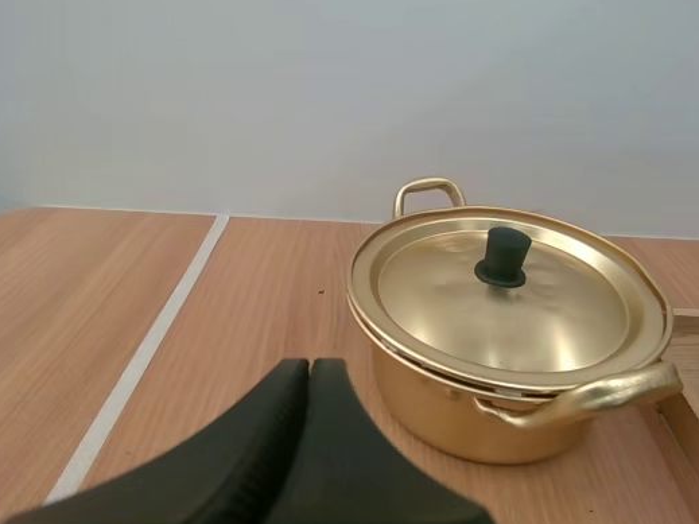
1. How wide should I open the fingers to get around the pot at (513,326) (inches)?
Around 6.1in.
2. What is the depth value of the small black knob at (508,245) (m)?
Around 0.267m.
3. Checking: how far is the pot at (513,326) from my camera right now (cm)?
Around 25.0cm.
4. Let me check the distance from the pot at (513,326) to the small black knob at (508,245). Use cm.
Around 4.2cm.
